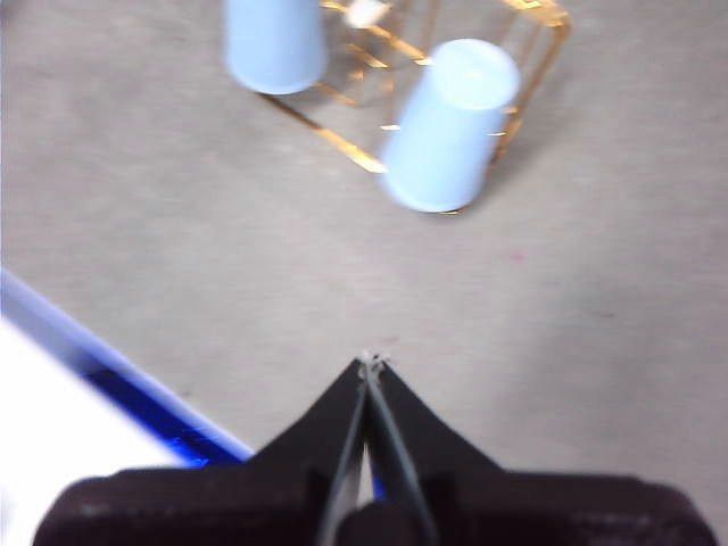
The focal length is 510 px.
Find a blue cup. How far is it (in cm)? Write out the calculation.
Pixel: (276, 54)
Endpoints: (225, 47), (325, 47)
Apparent size = 325 − 225 = 100 px
Real size ≈ 7.9 cm
Distance from the camera = focal length × real size / apparent size = 510 × 7.9 / 100 = 40.3 cm
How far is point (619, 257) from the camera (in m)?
0.454
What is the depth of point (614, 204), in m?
0.469
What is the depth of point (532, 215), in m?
0.459
